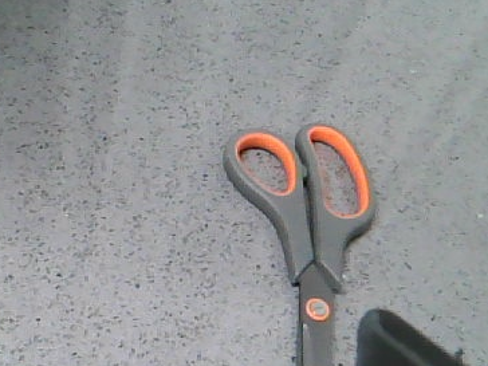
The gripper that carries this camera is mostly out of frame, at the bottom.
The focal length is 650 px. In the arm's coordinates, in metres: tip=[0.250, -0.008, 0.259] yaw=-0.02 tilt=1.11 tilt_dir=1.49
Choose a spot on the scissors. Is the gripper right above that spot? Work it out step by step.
Scissors: pixel (313, 231)
Spot straight below the gripper: below the picture
Gap right in the picture ≈ 0.092 m
Gap up in the picture ≈ 0.139 m
Picture right, in the arm's axes = (cos(yaw), sin(yaw)) = (cos(-0.02), sin(-0.02)) = (1.000, -0.020)
Picture up, in the arm's axes = (-sin(yaw), cos(yaw)) = (0.020, 1.000)
Move = gap right · picture right + gap up · picture up = 0.092 · (1.000, -0.020) + 0.139 · (0.020, 1.000) = (0.095, 0.137) m
New position = tip + move = (0.250, -0.008) + (0.095, 0.137) = (0.345, 0.129) m
Distance to move = √(0.095² + 0.137²) = 0.167 m
Lined up (within 0.02 m)? 0.167 ≥ 0.02, so no
